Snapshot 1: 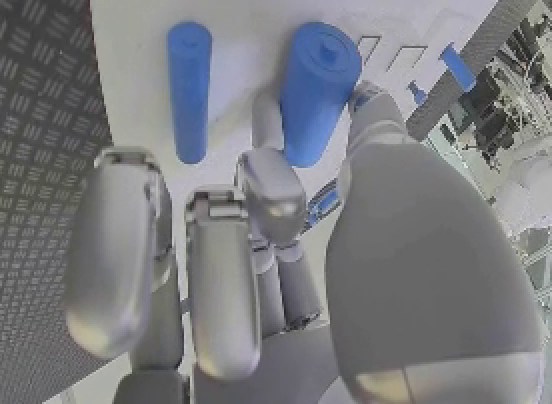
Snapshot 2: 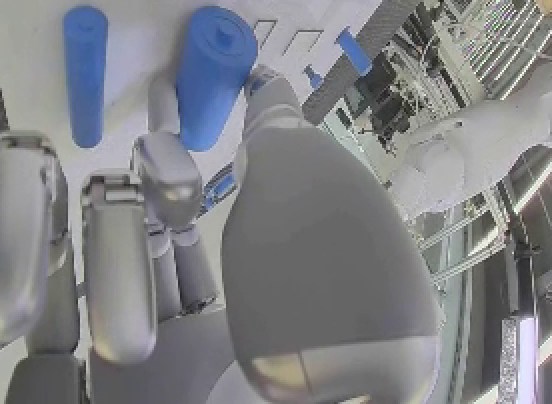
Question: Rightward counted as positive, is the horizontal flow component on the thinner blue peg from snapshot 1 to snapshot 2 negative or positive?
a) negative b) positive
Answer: a

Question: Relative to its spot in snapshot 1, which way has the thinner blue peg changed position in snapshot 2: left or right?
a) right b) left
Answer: b

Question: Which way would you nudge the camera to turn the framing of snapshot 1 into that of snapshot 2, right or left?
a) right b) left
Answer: a

